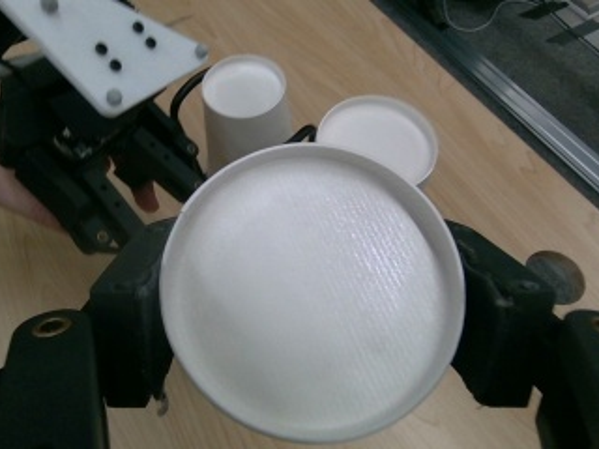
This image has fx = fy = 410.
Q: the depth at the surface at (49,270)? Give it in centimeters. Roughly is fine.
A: It's about 35 centimeters away.
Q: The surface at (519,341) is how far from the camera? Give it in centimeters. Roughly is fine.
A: Around 7 centimeters.
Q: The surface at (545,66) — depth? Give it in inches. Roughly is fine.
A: Close to 51 inches.
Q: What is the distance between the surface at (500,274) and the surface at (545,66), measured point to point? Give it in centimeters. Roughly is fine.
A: Straight line: 150 centimeters.
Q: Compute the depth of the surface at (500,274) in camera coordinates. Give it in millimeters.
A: It's roughly 76 millimeters from the lens.
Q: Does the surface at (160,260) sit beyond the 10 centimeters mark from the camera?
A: no
